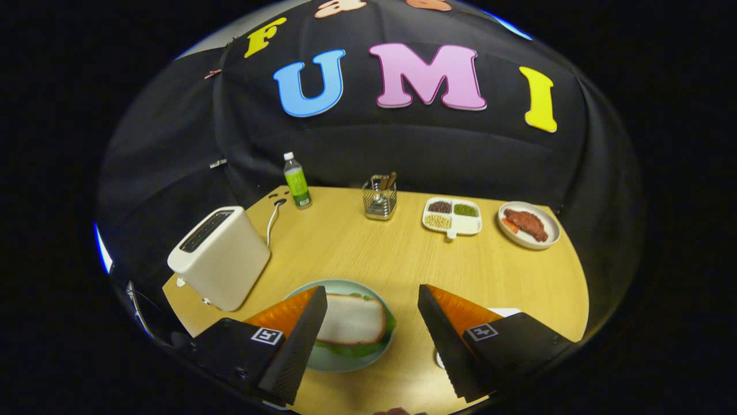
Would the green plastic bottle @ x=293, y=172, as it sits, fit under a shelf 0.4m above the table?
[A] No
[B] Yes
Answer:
B
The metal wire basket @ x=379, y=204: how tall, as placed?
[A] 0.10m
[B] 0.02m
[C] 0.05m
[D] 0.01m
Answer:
A
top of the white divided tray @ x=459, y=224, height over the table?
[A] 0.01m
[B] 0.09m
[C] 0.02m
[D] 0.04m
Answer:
C
